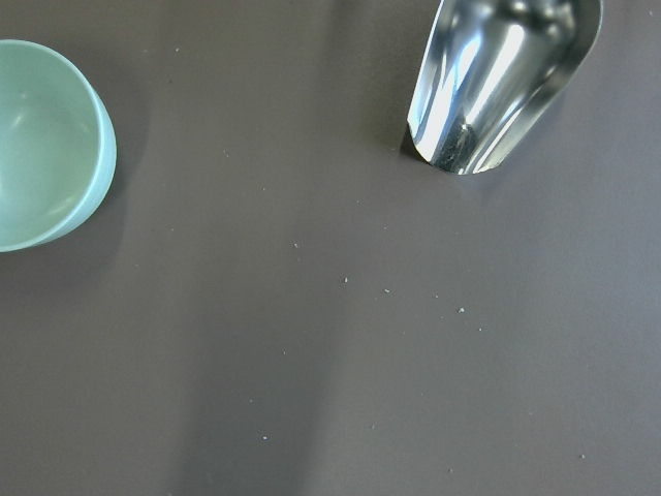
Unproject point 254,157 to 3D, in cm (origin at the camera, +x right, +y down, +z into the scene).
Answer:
(-5.5, -6.4, 34.6)

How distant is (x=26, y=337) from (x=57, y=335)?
0.078 feet

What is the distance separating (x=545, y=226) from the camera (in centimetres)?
33.1

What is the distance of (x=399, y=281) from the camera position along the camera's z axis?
335mm

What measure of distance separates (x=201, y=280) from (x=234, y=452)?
122 mm

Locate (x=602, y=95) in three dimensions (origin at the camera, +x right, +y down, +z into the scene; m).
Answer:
(0.191, -0.106, 0.334)

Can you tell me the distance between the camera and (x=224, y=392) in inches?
13.24

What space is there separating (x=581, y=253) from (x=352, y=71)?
0.206 metres

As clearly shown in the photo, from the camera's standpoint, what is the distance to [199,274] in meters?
0.343

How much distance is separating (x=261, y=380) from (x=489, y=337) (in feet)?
0.528

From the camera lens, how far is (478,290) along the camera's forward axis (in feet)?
1.085

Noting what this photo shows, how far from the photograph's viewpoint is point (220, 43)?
1.159 ft

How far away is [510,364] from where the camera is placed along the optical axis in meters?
0.326

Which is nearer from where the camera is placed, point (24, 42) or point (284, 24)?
point (24, 42)

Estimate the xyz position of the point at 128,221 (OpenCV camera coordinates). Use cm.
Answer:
(-14.8, -1.8, 34.9)

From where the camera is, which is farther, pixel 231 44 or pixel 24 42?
pixel 231 44

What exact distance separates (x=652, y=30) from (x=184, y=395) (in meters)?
0.421

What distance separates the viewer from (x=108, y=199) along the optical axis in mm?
352

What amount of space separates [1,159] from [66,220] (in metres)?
0.100

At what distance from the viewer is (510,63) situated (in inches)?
12.74
